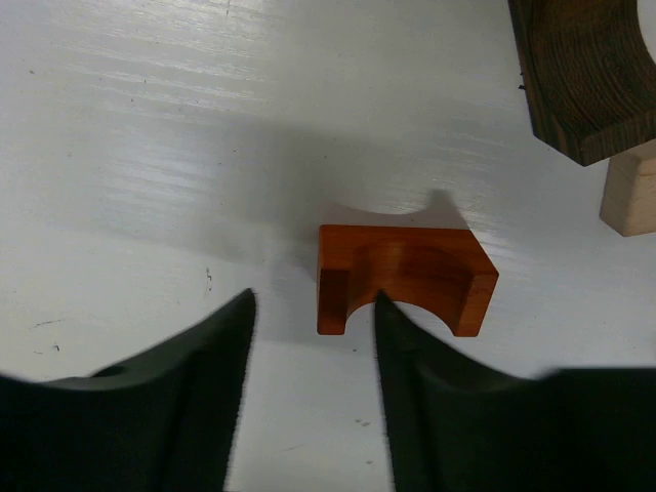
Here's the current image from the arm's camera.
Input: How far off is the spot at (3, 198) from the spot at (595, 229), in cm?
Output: 22.2 cm
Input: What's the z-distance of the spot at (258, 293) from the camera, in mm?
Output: 169 mm
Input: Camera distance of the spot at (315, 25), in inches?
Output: 4.6 in
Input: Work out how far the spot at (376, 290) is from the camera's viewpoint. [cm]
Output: 14.6 cm
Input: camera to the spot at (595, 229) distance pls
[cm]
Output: 15.7 cm
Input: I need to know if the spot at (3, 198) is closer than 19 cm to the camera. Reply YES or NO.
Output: YES
